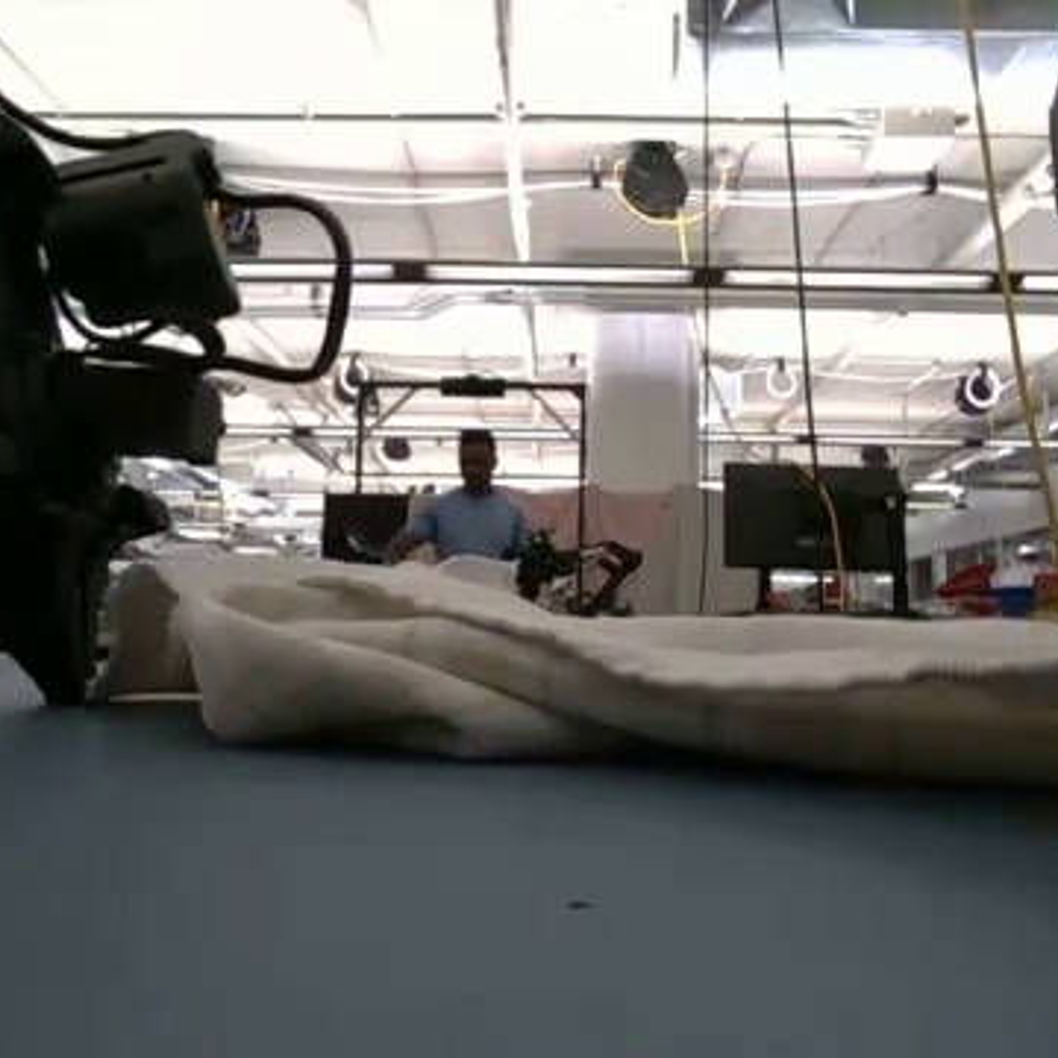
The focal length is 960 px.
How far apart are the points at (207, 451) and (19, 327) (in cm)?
8.7
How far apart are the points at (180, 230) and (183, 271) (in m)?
0.017
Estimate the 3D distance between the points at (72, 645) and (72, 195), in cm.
18.3
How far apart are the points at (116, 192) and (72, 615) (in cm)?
17.3
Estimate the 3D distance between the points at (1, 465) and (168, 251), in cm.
12.3
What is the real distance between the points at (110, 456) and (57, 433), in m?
0.048
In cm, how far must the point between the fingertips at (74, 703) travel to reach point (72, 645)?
2.6
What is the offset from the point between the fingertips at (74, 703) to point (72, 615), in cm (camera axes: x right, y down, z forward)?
0.1, -3.6, -0.4
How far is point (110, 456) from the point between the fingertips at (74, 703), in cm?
10.7
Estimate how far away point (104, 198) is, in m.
0.391
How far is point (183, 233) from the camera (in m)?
0.394
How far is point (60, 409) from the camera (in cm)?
37.3
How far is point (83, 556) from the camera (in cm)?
40.1
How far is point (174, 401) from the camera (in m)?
0.378
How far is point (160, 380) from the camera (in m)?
0.378
